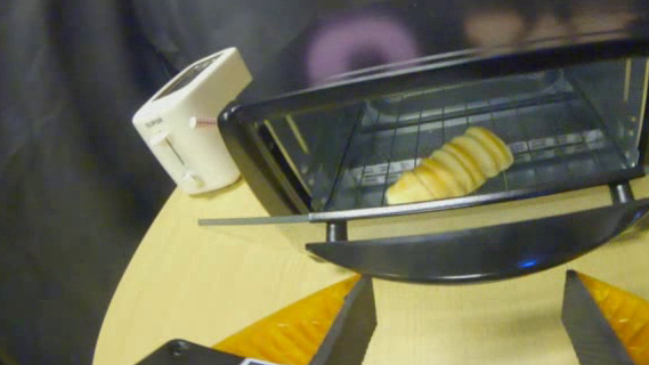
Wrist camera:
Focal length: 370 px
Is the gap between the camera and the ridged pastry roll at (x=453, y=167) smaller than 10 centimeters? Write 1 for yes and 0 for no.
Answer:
0
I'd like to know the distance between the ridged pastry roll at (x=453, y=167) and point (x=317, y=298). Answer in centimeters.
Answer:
approximately 14.5 centimeters
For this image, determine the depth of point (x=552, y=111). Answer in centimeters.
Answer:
approximately 31.5 centimeters
